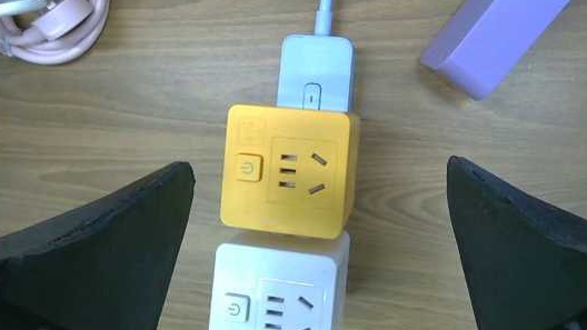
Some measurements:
If the photo were a map with north at the top, would the yellow plug adapter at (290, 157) be south of the white power strip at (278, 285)?
no
For a loop over y counting down from height-1 in top-left-origin pixel coordinates, which is reached first, the yellow plug adapter or the white power strip?
the white power strip
